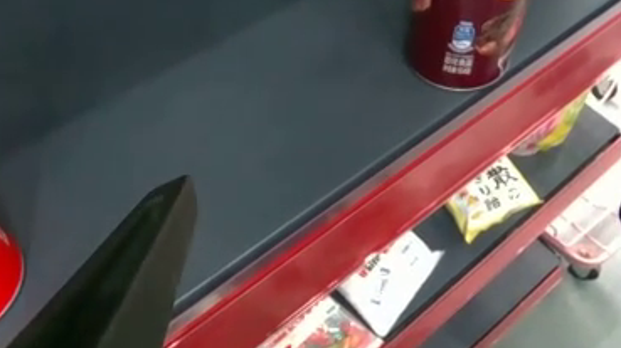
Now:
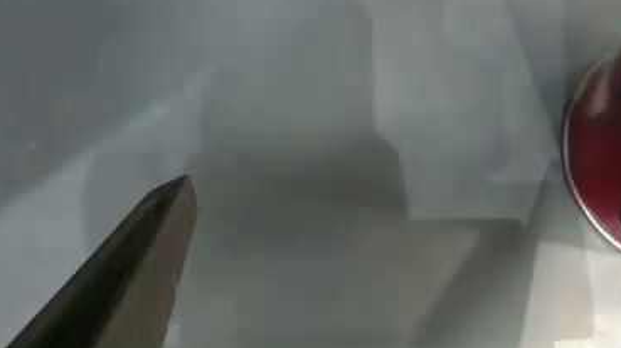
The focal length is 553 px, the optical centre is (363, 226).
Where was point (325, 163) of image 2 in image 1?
[310, 50]
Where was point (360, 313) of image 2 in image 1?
[328, 100]
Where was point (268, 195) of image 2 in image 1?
[284, 61]
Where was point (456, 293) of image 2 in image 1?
[372, 91]
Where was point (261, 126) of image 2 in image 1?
[281, 39]
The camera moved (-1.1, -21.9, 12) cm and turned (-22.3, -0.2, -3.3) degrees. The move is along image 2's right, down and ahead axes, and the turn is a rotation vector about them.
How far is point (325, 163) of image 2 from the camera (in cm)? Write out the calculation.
Match in image 1: (310, 50)
Lens distortion: small
Corrected for the turn = (310, 50) rotated by (22.3, 0.2, 3.3) degrees = (319, -241)
Disparity in y = -241 − 163 = -404 px
Pixels from centre = -241 − 226 = -467 px
Depth = (focal length × move down − pixels from centre × move ahead) ÷ disparity = (553 × (-21.9) − (-467) × 12) ÷ (-404) = (-12110.7 − (-5604)) ÷ (-404) = -6506.7 ÷ (-404) = 16.1 cm
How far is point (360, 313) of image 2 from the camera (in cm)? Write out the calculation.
Match in image 1: (328, 100)
Lens distortion: small
Corrected for the turn = (328, 100) rotated by (22.3, 0.2, 3.3) degrees = (339, -165)
Disparity in y = -165 − 313 = -478 px
Pixels from centre = -165 − 226 = -391 px
Depth = (focal length × move down − pixels from centre × move ahead) ÷ disparity = (553 × (-21.9) − (-391) × 12) ÷ (-478) = (-12110.7 − (-4692)) ÷ (-478) = -7418.7 ÷ (-478) = 15.5 cm
